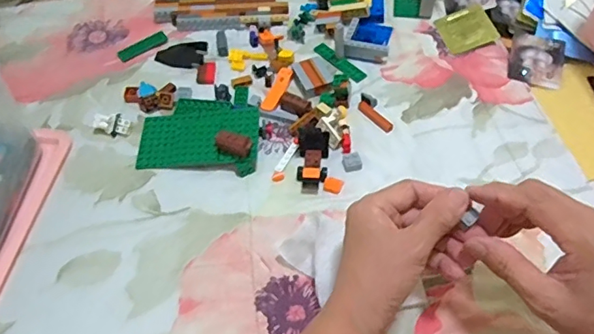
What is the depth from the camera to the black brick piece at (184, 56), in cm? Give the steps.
Edges: (154, 58), (206, 54)
Physical size across the line of sight ≈ 6.3 cm
Apparent size = sqrt((206 - 154)^2 + (58 - 54)^2) = 52 px
Focal length ≈ 510 px
Depth = focal length * physical size / apparent size = 510 * 6.3 / 52 = 61.8 cm
